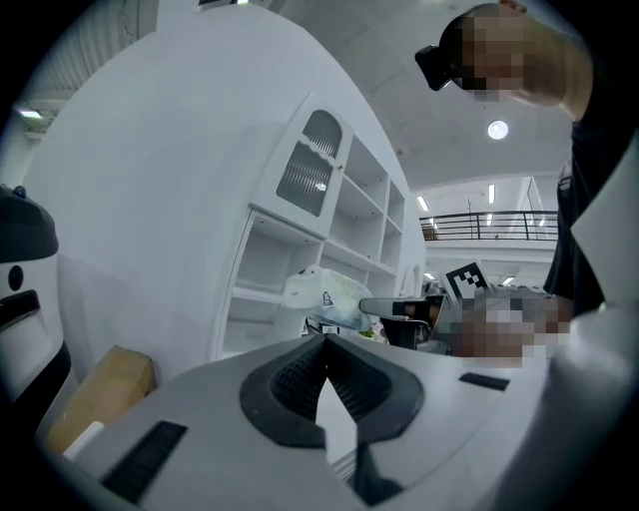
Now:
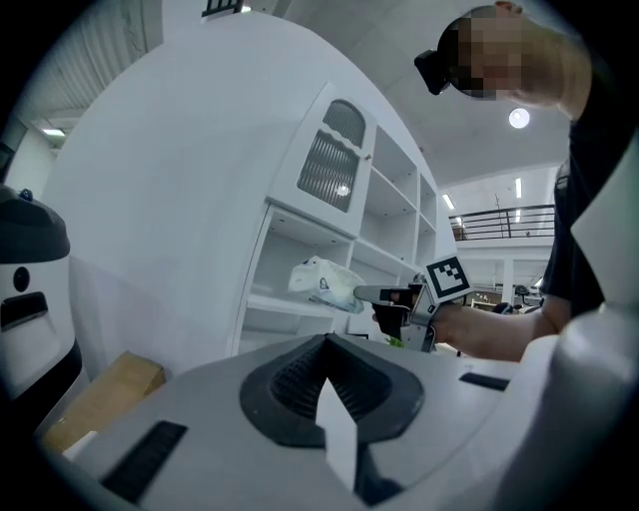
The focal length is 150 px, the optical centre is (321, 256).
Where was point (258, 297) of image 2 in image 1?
[238, 289]
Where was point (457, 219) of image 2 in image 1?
[430, 220]
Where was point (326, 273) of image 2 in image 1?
moved
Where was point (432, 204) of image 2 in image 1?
[401, 207]
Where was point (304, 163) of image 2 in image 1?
[283, 172]
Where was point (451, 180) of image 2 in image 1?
[425, 183]
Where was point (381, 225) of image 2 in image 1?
[353, 225]
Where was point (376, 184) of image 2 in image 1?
[348, 190]
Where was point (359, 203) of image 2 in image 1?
[330, 208]
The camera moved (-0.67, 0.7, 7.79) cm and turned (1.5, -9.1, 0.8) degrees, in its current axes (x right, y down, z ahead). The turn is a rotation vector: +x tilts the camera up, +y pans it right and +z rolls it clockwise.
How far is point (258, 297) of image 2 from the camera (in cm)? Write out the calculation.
Match in image 1: (238, 289)
Lens distortion: small
Without the rotation = (238, 289) rotated by (-1.5, 9.1, -0.8) degrees = (267, 292)
Shift in x = 267 − 258 = 9 px, too small to triangulate
Depth ≈ 38.1 cm
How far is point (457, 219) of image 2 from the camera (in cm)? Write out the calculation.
Match in image 1: (430, 220)
Lens distortion: too large to triangulate
Depth ≈ 385.2 cm
